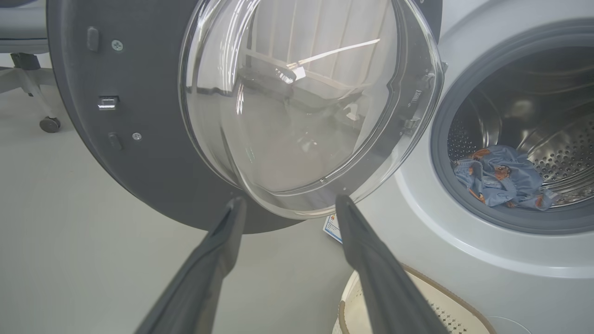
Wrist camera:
1. how far away is the point at (414, 172) from the camera in this shot
45.7 cm
2. Quick check: how far is the point at (462, 290) from the point at (253, 265)?
44.8 cm
3. Based on this photo, what's the distance between the point at (118, 291) and the point at (493, 113)?
92.2 cm
